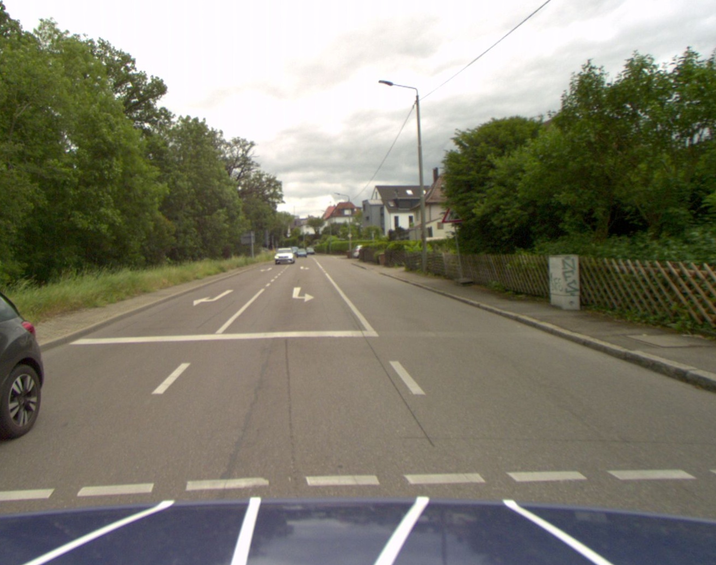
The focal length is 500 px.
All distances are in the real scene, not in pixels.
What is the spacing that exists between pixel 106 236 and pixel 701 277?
25037 millimetres

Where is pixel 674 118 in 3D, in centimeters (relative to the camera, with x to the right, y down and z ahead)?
(528, -287, 972)

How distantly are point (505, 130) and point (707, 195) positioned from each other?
7.00m

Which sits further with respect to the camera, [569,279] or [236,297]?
[236,297]

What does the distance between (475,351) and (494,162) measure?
8.33 meters

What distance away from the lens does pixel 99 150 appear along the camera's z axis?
71.3 feet

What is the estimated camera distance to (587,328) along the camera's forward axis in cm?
985

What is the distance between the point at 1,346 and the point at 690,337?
29.3 feet

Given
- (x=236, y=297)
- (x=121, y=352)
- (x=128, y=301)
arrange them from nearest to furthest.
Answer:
(x=121, y=352) < (x=128, y=301) < (x=236, y=297)

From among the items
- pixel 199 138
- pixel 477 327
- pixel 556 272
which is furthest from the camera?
pixel 199 138

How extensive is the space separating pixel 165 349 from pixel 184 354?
0.59 m

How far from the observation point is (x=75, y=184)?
833 inches

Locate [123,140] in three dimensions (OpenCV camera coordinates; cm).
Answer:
(-1165, -704, 2244)

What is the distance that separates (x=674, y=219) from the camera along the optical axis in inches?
407

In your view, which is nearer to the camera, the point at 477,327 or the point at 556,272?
the point at 477,327

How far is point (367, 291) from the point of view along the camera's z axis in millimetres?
18009

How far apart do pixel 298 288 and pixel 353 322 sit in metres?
8.65

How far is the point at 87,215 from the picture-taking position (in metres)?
22.3

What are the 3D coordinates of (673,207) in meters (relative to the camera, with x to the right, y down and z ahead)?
(5.52, -1.41, 10.30)

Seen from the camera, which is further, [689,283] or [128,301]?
[128,301]

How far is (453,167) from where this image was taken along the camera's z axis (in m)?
16.4

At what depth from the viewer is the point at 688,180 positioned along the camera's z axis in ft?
35.1

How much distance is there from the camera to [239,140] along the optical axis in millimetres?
75178
